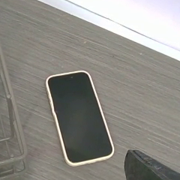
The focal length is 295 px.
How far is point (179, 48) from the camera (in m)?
0.56
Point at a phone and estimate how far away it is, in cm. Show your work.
Position in the image: (79, 118)
Endpoints: (67, 72), (91, 162)
Apparent size = sqrt((91 - 67)**2 + (162 - 72)**2) = 93 px
Actual size ~ 15.2 cm
Depth = focal length * actual size / apparent size = 295 * 15.2 / 93 = 48.2 cm
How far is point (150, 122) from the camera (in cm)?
47.1
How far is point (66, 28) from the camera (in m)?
0.53
